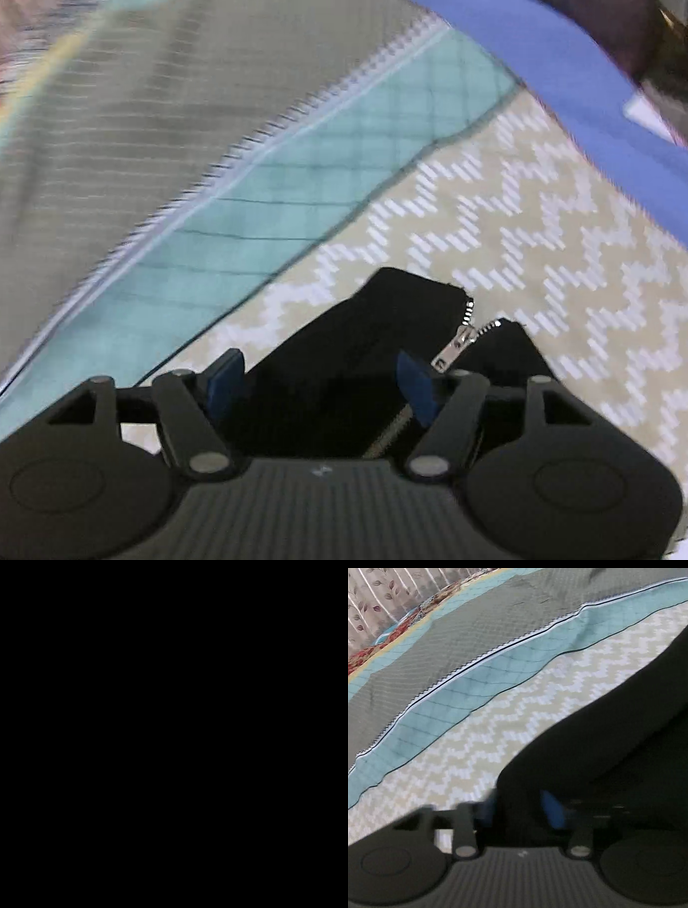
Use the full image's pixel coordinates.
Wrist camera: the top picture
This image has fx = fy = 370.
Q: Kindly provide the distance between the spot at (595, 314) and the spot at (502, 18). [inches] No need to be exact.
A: 10 inches
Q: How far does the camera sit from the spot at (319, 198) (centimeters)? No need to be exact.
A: 24 centimeters
